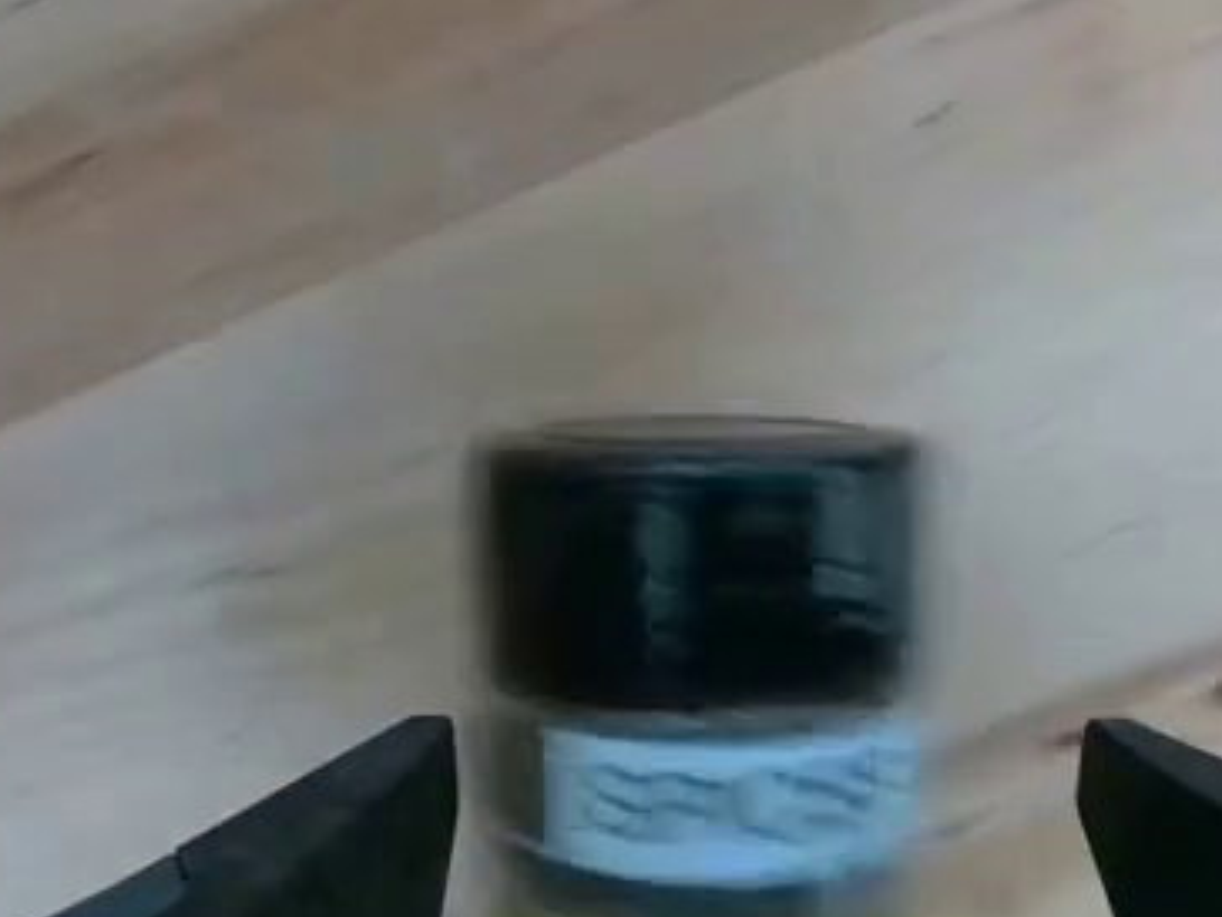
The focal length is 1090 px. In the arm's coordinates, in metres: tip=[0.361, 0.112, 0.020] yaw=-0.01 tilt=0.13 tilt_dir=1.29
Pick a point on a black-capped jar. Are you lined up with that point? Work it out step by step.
Black-capped jar: at (699, 807)
Where the gripper would land: (778, 761)
Offset right in the picture: about -0.009 m
Offset up in the picture: about 0.005 m, after correcting for the viewing angle (in raw pixels, the point is below the landing spot)
Picture right, in the arm's axes = (cos(yaw), sin(yaw)) = (cos(-0.01), sin(-0.01)) = (1.000, -0.010)
Picture up, in the arm's axes = (-sin(yaw), cos(yaw)) = (0.010, 1.000)
Move = offset right * picture right + offset up * picture up = -0.009 * (1.000, -0.010) + 0.005 * (0.010, 1.000) = (-0.009, 0.005) m
Target = tip + move = (0.361, 0.112) + (-0.009, 0.005) = (0.352, 0.117) m
Length of the move = sqrt((-0.009)^2 + 0.005^2) = 0.010 m
Lined up (within 0.02 m)? 0.010 < 0.02, so yes
